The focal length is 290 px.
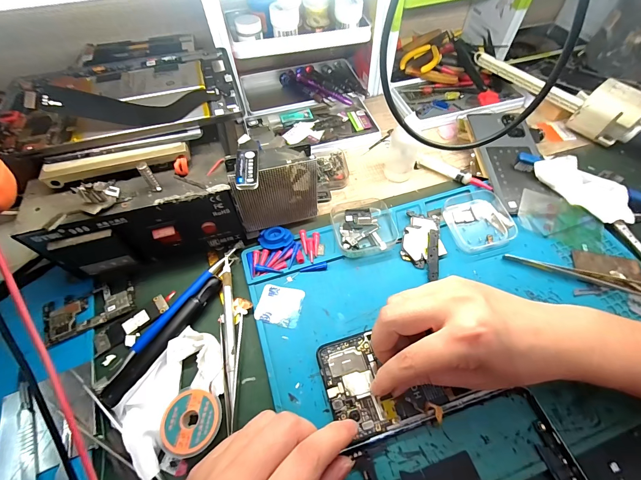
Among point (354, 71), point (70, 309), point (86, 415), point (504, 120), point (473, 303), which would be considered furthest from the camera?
point (354, 71)

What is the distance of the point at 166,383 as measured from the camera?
9.41 inches

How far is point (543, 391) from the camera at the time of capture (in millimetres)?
235

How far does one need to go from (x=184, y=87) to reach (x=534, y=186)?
39.2 centimetres

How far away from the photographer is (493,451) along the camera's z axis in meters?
0.215

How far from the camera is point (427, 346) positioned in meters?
0.192

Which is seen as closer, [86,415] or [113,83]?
[86,415]

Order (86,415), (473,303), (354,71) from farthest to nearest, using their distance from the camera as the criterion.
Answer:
(354,71) → (86,415) → (473,303)

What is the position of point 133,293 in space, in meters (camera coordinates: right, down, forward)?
(-0.181, 0.052, 0.286)

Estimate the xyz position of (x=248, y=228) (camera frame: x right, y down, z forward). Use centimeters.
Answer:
(-7.6, -1.2, 30.9)

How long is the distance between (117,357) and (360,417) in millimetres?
211

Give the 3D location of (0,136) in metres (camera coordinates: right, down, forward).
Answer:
(-0.260, -0.085, 0.240)

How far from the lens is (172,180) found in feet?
0.823

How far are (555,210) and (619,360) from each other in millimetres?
188

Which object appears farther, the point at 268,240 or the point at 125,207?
the point at 268,240

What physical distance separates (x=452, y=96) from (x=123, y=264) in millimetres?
494

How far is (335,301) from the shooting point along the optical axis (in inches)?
11.05

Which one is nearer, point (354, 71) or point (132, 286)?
point (132, 286)

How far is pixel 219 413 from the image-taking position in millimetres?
225

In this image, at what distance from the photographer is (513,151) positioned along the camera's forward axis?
0.371 meters

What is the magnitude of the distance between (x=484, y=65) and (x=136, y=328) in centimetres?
56.4

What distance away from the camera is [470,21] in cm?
49.5

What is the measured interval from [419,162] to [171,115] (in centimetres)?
28.2
